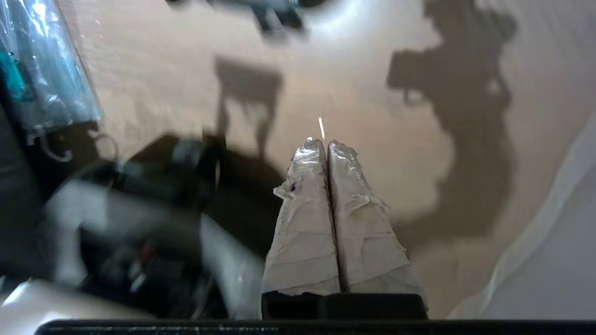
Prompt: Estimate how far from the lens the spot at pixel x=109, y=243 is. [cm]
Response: Roughly 51.9 cm

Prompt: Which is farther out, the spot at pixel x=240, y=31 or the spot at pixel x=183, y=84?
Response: The spot at pixel x=183, y=84

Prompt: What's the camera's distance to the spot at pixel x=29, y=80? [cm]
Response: Roughly 60.4 cm

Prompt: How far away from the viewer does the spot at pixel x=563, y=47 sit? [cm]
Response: Roughly 41.8 cm

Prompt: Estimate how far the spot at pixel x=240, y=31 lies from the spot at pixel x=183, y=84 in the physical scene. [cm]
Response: Roughly 17.5 cm

